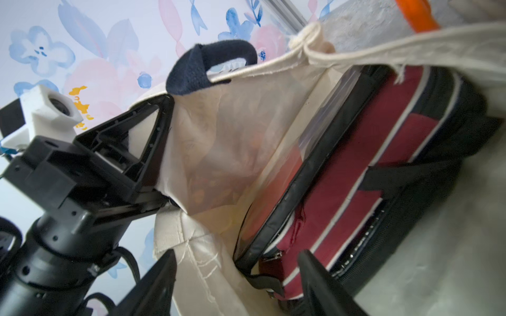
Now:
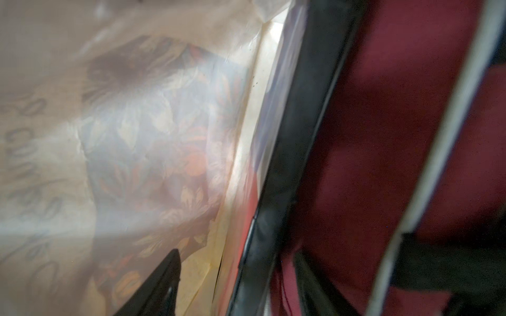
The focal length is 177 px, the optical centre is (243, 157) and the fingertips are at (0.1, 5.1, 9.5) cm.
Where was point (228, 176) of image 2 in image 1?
[269, 158]
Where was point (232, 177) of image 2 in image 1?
[270, 161]
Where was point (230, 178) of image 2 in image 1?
[269, 161]
